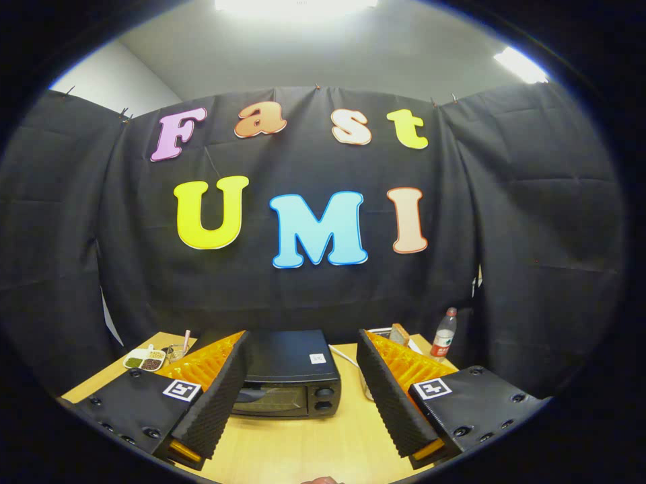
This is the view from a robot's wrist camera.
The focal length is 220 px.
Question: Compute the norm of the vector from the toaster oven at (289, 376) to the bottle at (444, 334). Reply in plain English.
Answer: Approximately 487 millimeters.

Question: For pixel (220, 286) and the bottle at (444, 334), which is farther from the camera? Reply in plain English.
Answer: It would be pixel (220, 286).

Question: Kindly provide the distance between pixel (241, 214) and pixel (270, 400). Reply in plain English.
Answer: roughly 687 millimeters

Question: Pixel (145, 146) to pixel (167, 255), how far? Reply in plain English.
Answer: About 657 millimeters.

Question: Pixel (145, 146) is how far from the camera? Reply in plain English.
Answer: That's 676 millimeters.

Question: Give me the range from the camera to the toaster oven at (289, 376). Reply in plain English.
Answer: Approximately 322 millimeters.

